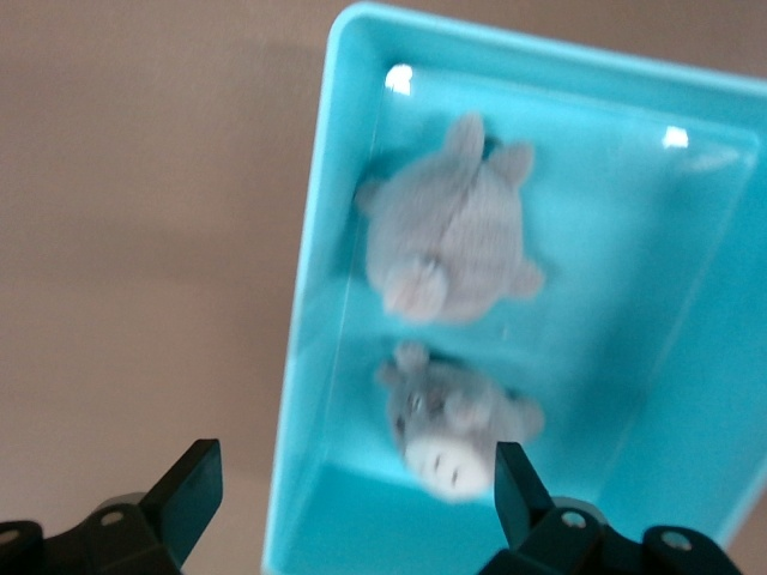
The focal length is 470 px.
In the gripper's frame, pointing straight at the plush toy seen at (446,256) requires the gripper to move up.
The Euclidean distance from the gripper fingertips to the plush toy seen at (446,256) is 11.0 centimetres.
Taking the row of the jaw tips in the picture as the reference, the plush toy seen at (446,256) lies above it.
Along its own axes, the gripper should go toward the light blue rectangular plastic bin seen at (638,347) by 18.1 centimetres to the right and 1.1 centimetres up.
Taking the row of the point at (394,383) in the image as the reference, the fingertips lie below it.
